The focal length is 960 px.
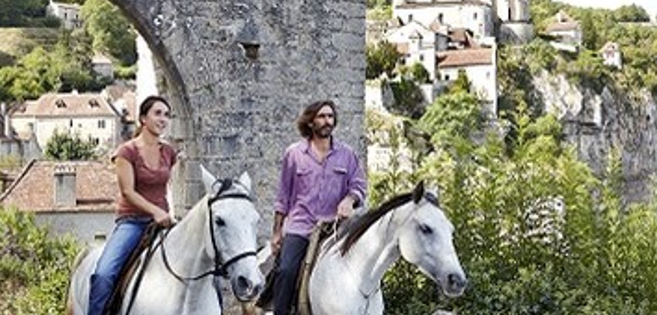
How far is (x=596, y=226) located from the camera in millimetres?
10491

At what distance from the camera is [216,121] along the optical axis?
9664 mm

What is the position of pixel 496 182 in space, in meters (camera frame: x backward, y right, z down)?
(-11.06, 1.91, 0.28)

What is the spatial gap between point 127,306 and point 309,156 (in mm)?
1805

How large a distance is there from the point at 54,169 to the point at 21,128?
113ft

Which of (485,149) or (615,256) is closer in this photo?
(615,256)

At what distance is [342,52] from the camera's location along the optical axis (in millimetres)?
10649

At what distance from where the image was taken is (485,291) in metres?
10.2

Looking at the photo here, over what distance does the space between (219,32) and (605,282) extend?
15.3 feet

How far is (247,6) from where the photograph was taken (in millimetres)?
9825

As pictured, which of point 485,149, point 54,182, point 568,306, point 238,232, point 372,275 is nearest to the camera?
point 238,232

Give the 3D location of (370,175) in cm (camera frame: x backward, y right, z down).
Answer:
(-1390, 60, 25)

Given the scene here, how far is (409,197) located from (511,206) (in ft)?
17.3

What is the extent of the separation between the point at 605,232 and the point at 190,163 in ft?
14.4

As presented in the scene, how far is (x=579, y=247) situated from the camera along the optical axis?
10.3 metres

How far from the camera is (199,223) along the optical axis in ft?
17.2

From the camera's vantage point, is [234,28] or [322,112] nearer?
[322,112]

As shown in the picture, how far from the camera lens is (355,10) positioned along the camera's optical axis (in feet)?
35.3

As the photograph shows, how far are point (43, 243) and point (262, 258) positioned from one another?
8970mm

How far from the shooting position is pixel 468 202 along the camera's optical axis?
1102 centimetres

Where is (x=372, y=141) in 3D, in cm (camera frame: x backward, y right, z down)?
(-5829, 261, -95)

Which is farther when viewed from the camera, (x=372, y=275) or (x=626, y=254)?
(x=626, y=254)

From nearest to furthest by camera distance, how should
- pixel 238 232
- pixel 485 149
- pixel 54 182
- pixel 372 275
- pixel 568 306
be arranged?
pixel 238 232
pixel 372 275
pixel 568 306
pixel 485 149
pixel 54 182
